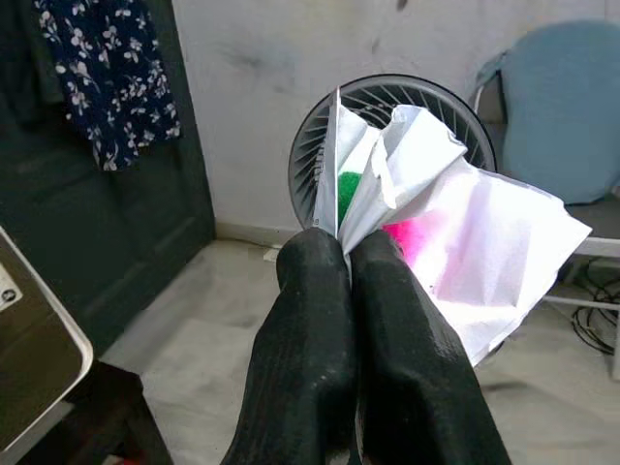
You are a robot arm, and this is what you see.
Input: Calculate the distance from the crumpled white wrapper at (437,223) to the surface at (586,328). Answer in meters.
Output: 1.199 meters.
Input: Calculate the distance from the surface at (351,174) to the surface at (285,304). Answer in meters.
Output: 0.054 meters.
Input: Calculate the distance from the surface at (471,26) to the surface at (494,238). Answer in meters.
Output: 1.127 meters.
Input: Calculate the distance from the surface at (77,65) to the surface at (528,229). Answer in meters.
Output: 1.016 meters.
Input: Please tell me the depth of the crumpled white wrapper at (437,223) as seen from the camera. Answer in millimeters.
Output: 116 millimeters.
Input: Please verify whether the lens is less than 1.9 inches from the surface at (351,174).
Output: No.
